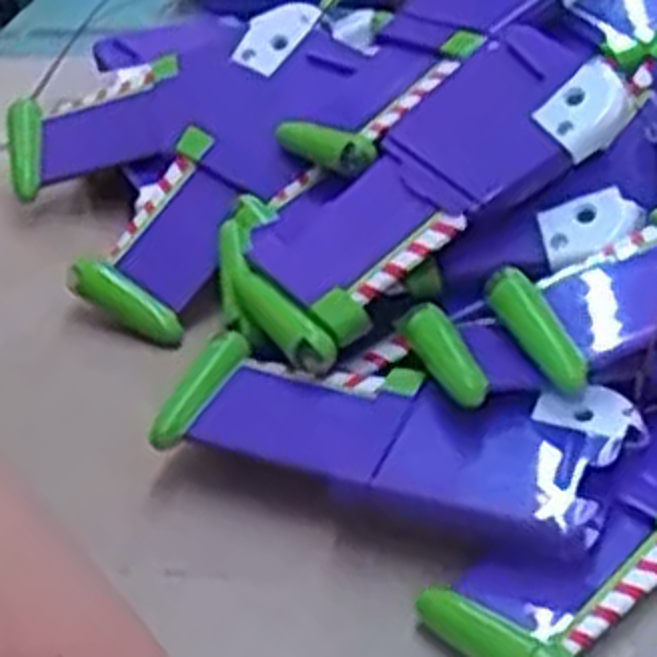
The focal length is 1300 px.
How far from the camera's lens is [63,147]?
18.48 inches

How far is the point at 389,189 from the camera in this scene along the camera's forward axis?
37.8cm

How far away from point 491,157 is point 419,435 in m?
0.09

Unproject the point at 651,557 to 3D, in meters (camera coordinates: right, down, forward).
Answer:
(0.076, 0.054, 0.308)

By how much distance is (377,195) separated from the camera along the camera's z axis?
38.1 cm

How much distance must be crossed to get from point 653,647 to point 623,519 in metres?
0.03

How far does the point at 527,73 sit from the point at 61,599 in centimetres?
23.7

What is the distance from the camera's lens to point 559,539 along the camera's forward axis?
0.31m

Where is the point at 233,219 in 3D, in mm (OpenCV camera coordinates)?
(-29, -33, 395)

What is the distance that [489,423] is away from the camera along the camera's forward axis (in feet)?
1.08

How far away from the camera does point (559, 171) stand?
1.172 ft

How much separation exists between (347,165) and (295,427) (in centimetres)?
8.6

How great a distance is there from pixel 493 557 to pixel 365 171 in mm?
127

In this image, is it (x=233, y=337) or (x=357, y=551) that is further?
(x=233, y=337)

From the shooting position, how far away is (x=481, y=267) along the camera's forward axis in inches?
14.33

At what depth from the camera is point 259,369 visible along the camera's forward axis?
0.36 meters

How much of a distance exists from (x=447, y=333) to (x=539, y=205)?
0.159ft

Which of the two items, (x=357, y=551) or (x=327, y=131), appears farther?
(x=327, y=131)

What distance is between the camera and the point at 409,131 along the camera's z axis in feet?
1.26

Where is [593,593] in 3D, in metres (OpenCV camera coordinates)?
(0.061, 0.061, 0.303)
